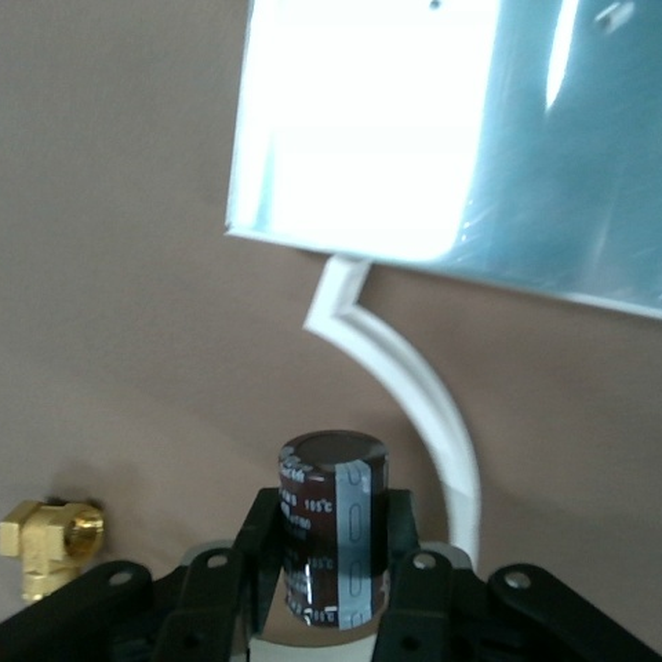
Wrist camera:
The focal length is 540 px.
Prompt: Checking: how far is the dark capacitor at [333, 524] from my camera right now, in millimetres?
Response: around 138 mm

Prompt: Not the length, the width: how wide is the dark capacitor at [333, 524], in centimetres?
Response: around 2.6 cm

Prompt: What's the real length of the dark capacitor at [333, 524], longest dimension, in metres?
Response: around 0.053 m

